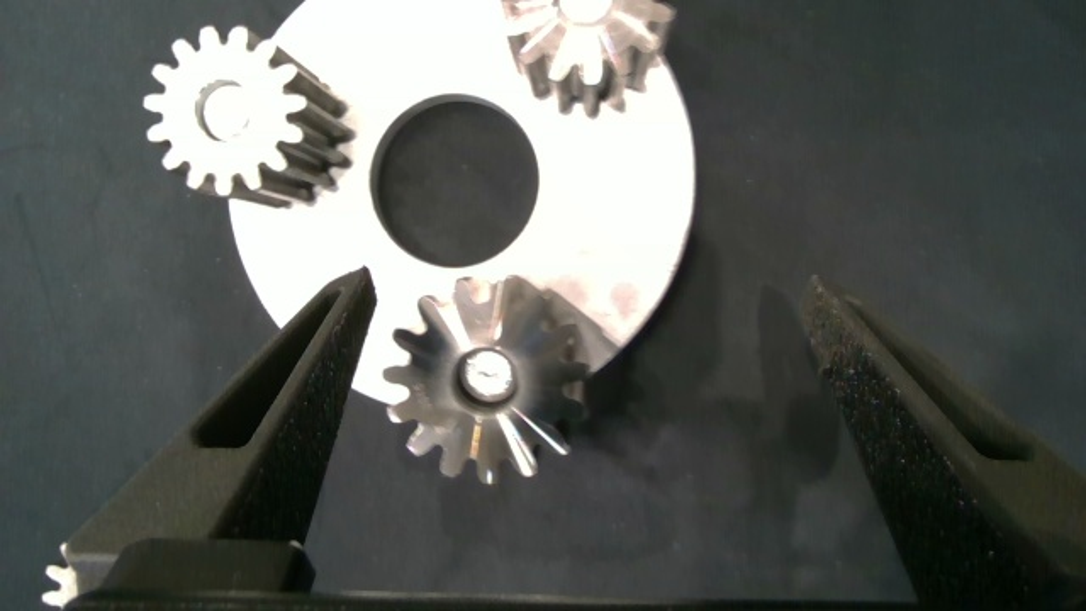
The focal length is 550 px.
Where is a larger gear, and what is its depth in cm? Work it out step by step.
Position in the image: (487, 377)
Edges: (482, 283), (490, 483)
Size in pixels = √((490 - 482)² + (483 - 283)²) = 200 px
Actual size ≈ 4.9 cm
Distance = focal length × actual size / size in pixels = 550 × 4.9 / 200 = 13.5 cm
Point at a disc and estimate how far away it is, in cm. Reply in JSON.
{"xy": [643, 187], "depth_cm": 16.3}
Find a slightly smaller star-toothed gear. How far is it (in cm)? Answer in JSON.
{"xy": [587, 43], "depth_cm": 13.8}
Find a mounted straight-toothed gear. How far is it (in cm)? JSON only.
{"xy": [229, 116], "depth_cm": 14.0}
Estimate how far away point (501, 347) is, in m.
0.132
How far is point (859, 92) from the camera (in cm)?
16.2
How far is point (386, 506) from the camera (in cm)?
17.4
